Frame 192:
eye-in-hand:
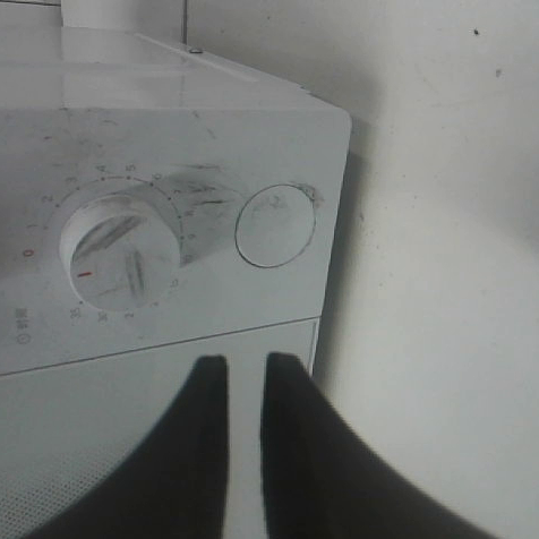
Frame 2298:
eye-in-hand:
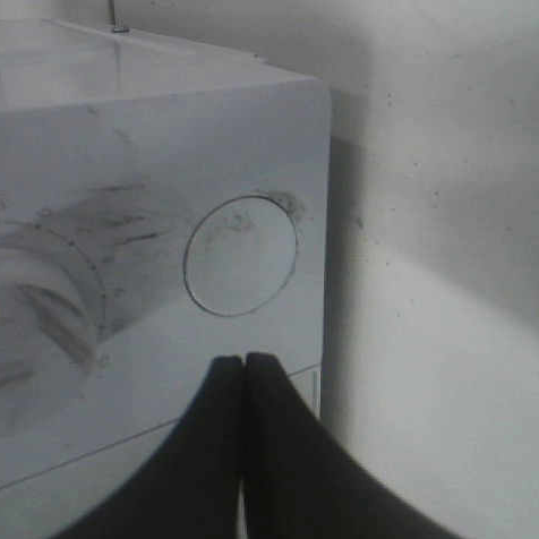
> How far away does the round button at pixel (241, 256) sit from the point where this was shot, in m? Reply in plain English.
0.155m or so.
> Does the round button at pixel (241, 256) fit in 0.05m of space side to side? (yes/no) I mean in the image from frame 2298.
yes
